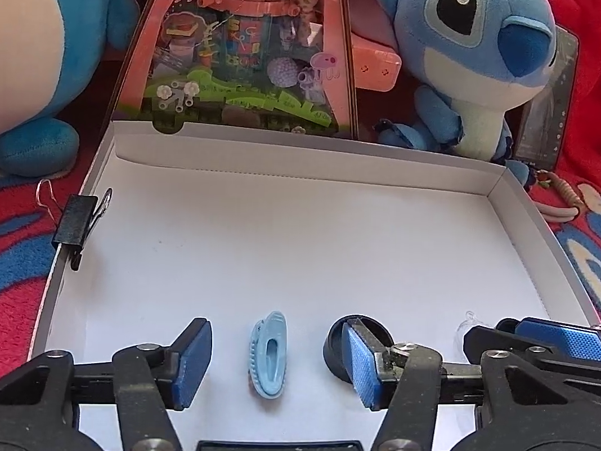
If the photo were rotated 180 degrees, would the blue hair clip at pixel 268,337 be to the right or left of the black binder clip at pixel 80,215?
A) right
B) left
B
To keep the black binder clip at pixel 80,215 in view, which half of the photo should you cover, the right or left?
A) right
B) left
A
